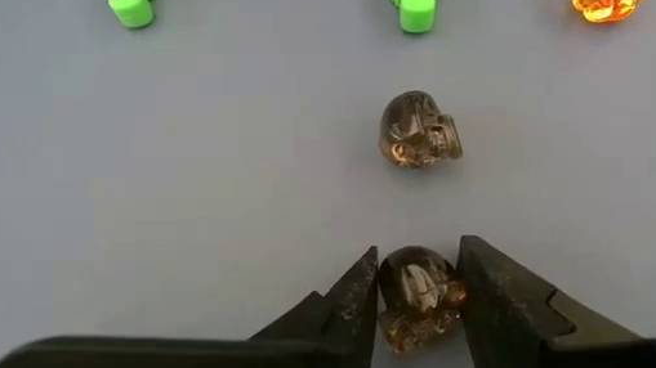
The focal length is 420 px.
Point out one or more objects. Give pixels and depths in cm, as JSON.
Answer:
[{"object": "dark smoky skull", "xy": [416, 297], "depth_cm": 9.1}]

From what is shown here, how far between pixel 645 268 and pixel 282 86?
0.118 m

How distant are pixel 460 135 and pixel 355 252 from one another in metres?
0.048

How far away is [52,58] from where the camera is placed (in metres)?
0.155

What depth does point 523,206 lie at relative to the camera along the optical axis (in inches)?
4.43

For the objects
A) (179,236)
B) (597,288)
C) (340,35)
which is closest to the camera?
(597,288)

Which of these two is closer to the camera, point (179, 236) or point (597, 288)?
point (597, 288)

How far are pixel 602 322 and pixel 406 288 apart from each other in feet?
0.133

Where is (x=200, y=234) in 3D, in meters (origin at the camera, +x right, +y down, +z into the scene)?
(-0.036, 0.015, 0.122)

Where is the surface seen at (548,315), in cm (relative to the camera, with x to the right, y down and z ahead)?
(3.4, 2.1, 6.2)

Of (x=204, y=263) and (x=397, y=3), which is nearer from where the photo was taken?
(x=204, y=263)

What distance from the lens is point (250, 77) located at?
0.141 metres

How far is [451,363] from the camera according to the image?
100mm

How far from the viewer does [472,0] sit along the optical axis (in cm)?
14.2

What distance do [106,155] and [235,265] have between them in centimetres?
5.7

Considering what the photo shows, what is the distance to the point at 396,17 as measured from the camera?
14.3 cm

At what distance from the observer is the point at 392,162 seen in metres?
0.116

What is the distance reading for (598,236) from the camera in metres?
0.107
